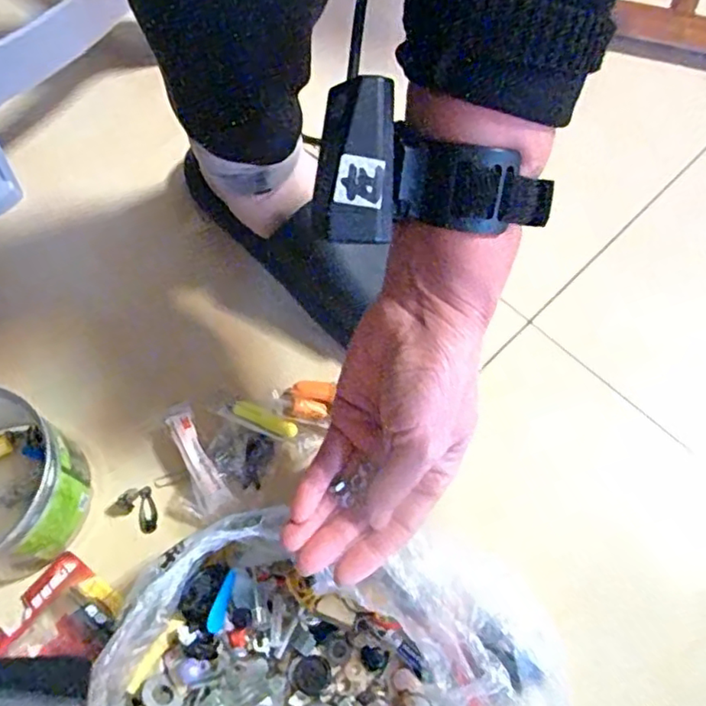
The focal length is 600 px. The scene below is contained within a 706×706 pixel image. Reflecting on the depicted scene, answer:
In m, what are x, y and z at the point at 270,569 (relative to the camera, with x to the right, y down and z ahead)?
(-0.051, 0.134, 0.372)

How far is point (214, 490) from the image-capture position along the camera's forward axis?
0.382 m

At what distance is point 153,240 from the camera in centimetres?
50.9

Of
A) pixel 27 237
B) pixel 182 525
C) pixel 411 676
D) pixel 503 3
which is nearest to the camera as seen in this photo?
pixel 503 3

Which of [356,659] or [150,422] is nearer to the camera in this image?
[356,659]

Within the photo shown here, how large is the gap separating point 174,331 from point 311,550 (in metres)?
0.219

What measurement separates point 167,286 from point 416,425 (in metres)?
0.283

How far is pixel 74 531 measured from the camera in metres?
0.383

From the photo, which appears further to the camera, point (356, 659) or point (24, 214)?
point (24, 214)

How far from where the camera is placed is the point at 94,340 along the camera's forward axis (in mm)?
454

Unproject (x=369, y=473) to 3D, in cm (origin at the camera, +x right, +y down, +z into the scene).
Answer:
(0.9, 6.5, 32.8)

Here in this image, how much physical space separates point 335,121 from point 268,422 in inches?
8.43

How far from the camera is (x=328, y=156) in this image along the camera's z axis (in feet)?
0.852

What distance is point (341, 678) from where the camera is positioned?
1.146ft

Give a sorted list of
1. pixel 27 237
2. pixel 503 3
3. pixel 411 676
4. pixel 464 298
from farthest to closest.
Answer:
pixel 27 237
pixel 411 676
pixel 464 298
pixel 503 3

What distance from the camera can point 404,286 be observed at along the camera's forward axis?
0.287 meters

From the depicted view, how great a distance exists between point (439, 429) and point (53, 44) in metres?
0.427

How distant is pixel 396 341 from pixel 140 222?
12.63 inches

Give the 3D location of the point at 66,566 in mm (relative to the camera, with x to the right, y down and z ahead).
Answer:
(-178, 132, 374)

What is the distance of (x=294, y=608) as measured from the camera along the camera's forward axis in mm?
360

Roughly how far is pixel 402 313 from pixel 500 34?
0.402ft

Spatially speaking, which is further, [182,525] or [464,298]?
[182,525]

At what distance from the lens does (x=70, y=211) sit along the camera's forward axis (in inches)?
20.23
